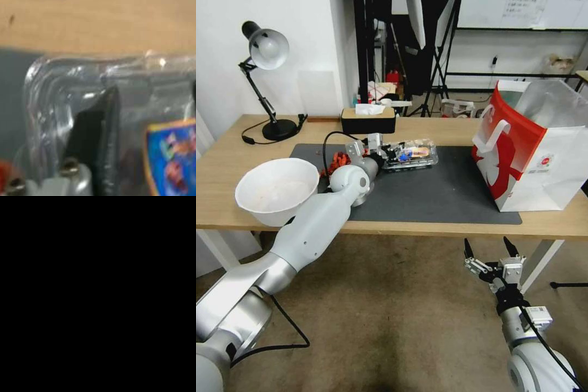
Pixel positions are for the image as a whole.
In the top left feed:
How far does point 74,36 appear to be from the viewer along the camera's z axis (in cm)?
28.4

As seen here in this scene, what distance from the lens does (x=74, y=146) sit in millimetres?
97

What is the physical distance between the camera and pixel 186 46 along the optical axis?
338 millimetres

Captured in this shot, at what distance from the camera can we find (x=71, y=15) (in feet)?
1.004

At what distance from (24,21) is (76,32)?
0.169ft

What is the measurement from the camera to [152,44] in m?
0.316

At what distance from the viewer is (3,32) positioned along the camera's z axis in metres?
0.256

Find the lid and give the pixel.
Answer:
(179, 114)

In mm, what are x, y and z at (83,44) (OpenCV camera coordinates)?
(-14, -41, 280)

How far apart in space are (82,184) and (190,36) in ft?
1.038

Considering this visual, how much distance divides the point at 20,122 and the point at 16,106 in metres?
0.012

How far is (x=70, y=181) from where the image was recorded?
0.259ft

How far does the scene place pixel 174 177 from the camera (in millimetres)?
147

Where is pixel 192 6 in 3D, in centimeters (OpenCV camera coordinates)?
(15.4, -11.1, 42.7)
